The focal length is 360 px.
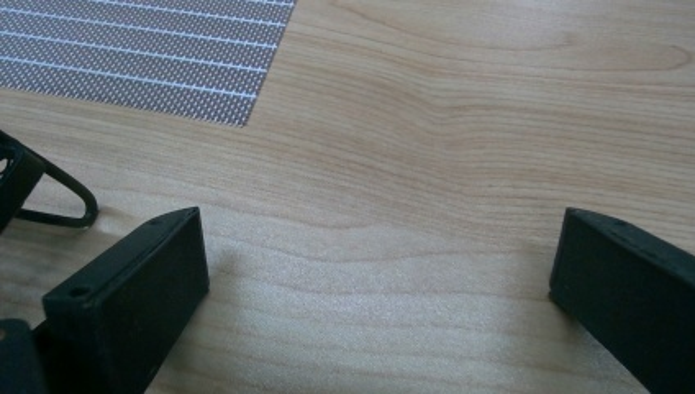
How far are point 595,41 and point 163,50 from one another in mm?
169

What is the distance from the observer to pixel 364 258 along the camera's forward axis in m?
0.100

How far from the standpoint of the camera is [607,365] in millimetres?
88

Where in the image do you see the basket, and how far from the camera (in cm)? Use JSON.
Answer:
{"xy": [58, 201], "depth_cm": 10.8}

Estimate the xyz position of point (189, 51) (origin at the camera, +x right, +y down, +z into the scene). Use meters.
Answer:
(-0.060, -0.056, 0.136)

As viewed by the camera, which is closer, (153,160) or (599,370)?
(599,370)

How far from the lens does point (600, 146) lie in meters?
0.117

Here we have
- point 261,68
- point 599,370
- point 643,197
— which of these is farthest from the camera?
point 261,68

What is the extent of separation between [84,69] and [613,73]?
0.197 m

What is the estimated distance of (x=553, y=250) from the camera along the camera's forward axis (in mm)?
101

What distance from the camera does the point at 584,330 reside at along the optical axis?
0.299ft

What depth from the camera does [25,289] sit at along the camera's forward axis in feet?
0.316

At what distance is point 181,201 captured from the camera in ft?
0.355

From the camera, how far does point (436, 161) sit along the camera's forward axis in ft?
0.374

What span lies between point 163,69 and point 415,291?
0.119 meters

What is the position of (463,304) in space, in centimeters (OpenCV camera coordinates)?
(3.1, 2.8, 9.4)

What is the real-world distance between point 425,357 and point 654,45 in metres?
0.149

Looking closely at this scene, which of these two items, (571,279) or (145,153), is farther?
(145,153)
